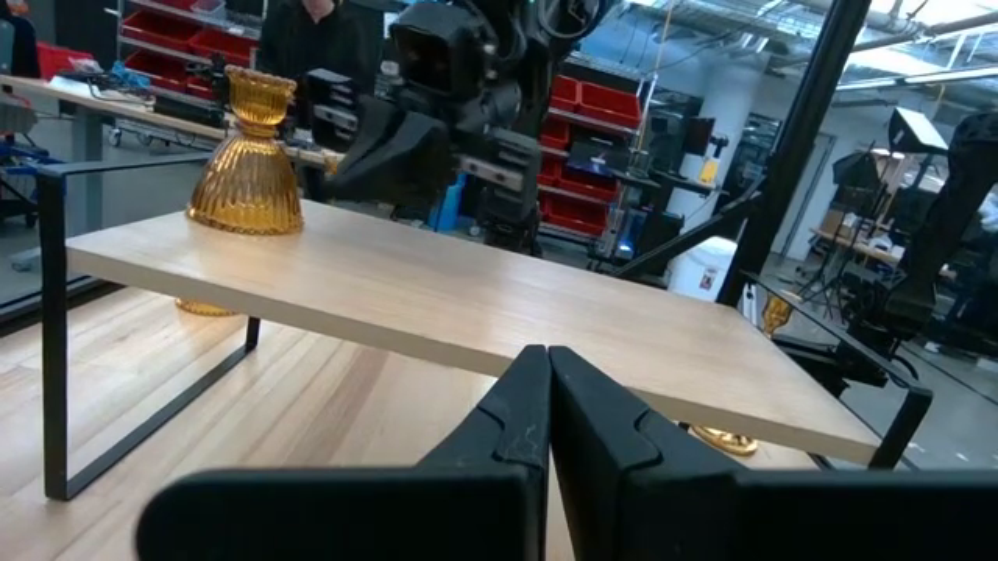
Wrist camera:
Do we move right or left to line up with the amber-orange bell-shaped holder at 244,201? The answer is left.
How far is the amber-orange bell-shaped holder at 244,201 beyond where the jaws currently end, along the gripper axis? 19.2 centimetres in the pointing direction.
